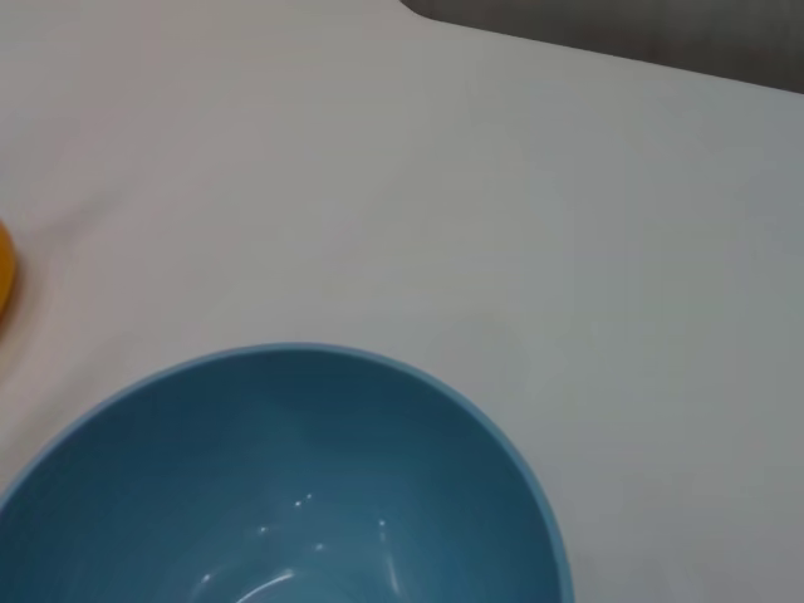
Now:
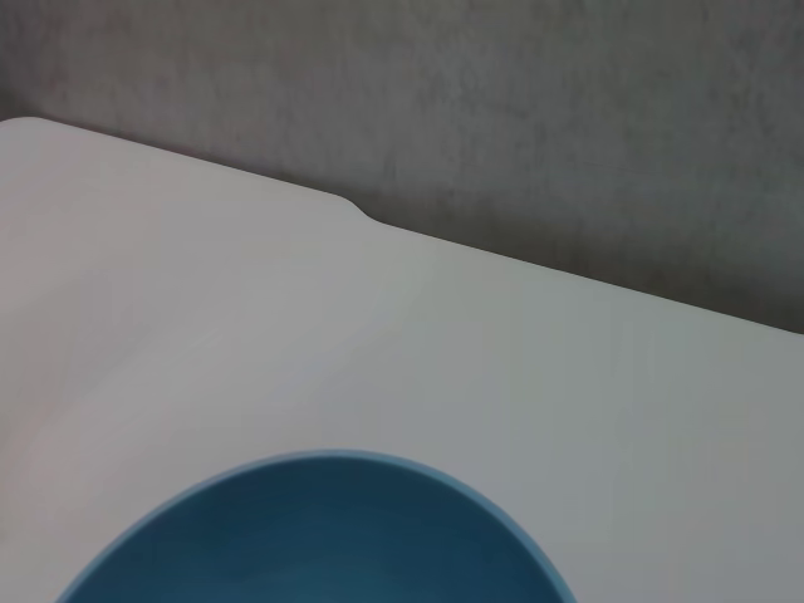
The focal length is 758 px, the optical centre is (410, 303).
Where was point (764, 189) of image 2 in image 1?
out of view
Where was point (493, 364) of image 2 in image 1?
[566, 164]
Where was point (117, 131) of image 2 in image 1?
out of view
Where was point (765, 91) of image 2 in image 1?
out of view
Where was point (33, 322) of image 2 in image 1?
[66, 139]
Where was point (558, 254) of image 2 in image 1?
[634, 45]
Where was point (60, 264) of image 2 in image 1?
[88, 79]
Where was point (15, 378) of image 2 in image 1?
[54, 196]
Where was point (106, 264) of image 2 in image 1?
[136, 77]
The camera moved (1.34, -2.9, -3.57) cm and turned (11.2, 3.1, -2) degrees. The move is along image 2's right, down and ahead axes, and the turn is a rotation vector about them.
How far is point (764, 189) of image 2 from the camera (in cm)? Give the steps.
In image 1: out of view, so can't triangulate
Estimated depth ≈ 50.5 cm
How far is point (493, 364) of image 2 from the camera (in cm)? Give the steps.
In image 1: (566, 164)
Lens distortion: small
With the camera's turn undone = (566, 164) rotated by (-11.2, -3.1, 2) degrees = (524, 319)
Parallax in y = 319 - 364 = -45 px
Pixels from centre = 319 - 303 = 16 px
Depth = (focal length · move down - pixels from centre · move ahead) / parallax = (758 · (-2.9) - 16 · (-3.57)) / (-45) = (-2198.2 - (-57.12)) / (-45) = -2141.08 / (-45) = 47.6 cm
